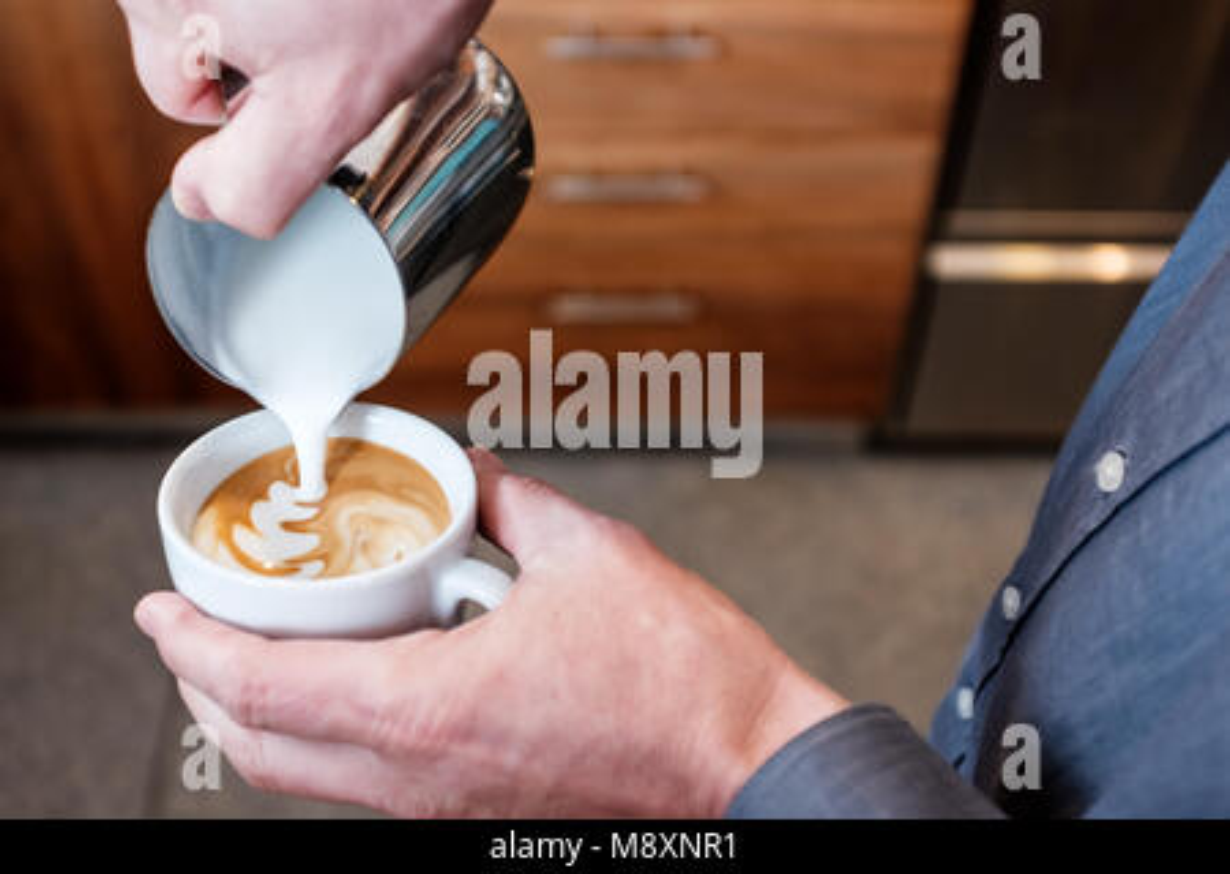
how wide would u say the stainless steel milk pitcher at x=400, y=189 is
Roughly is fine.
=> Approximately 10 centimeters.
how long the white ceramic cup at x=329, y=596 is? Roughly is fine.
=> Approximately 11 centimeters.
